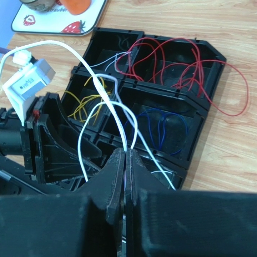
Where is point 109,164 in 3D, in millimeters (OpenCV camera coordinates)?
(-9, 18, 112)

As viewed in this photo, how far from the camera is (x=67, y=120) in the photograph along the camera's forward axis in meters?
0.344

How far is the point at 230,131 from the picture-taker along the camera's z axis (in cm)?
44.9

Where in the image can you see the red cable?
[183,80]

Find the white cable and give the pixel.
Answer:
[79,142]

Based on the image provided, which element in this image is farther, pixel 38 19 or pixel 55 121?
pixel 38 19

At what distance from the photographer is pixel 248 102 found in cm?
45.6

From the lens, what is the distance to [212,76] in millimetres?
456

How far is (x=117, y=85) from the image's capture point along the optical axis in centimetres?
46.8

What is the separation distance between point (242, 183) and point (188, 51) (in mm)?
279

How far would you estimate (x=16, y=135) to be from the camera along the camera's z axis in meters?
0.289

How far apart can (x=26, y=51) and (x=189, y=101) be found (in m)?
0.283

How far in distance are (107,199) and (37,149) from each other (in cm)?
24.9

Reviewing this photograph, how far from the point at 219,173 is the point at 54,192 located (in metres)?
0.367

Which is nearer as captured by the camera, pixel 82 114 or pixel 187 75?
pixel 187 75

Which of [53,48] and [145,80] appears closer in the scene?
[145,80]

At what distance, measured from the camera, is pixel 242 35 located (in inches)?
19.88

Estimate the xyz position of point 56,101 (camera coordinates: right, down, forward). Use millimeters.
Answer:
(-102, -39, 323)

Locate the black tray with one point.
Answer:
[212,55]

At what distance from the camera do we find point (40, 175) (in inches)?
12.04
